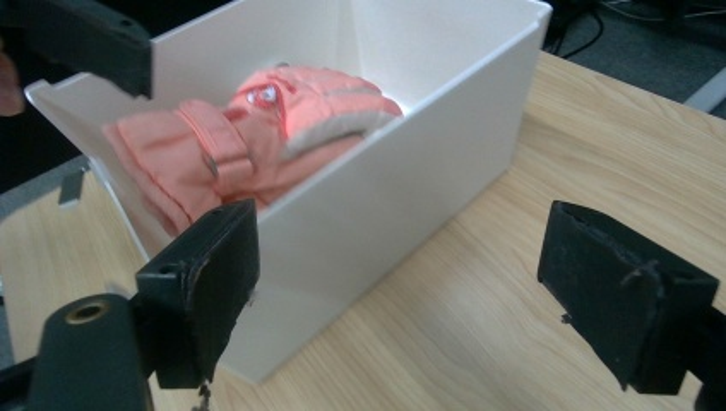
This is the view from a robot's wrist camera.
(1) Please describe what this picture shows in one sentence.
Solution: A pink padded glove lies in an open white bin on a light wooden table, with black gripper fingers visible at the edges of the view.
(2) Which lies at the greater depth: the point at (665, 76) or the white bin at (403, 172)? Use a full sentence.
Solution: Of the point at (665, 76) and the white bin at (403, 172), the one farther from the camera is the point at (665, 76).
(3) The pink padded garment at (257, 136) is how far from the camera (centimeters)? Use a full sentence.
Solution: The z-distance from the camera to the pink padded garment at (257, 136) is 24 cm.
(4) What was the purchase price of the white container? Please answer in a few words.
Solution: Cannot be determined from the photo.
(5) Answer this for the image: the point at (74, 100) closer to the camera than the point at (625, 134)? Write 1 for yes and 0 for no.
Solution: 1
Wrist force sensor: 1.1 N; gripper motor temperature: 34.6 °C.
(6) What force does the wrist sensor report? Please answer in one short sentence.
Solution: The wrist sensor reports a force of 1.1 N.
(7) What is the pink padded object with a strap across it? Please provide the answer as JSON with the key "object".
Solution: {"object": "glove"}
